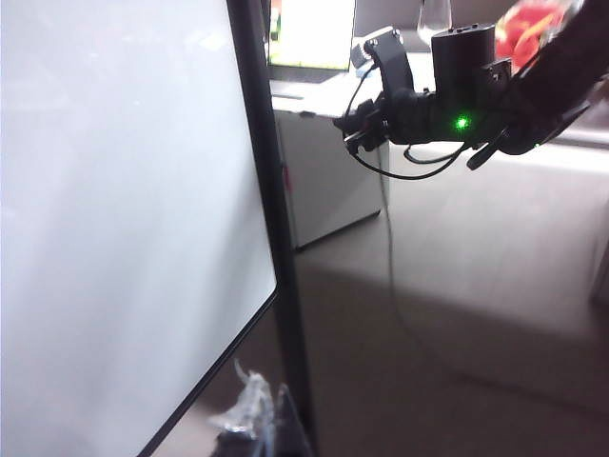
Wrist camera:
How far does the hand need to go straight ahead to be even with the whiteboard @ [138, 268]?
10.2 inches
How far must I translate sideways so my jaws align with the whiteboard?
Left: 5.9 inches
